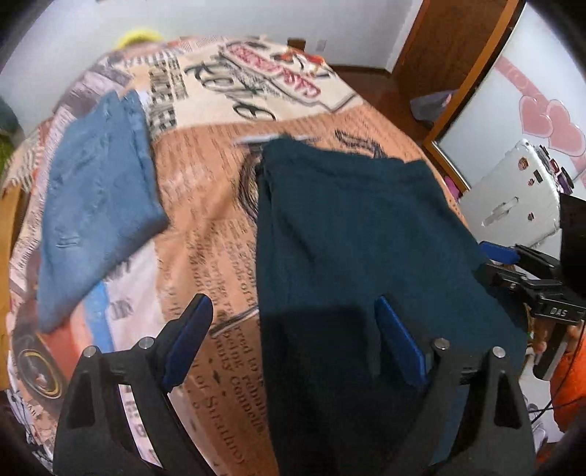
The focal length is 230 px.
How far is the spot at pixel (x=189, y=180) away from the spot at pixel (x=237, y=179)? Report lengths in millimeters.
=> 48 mm
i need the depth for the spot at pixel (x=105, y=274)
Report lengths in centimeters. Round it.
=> 15 cm
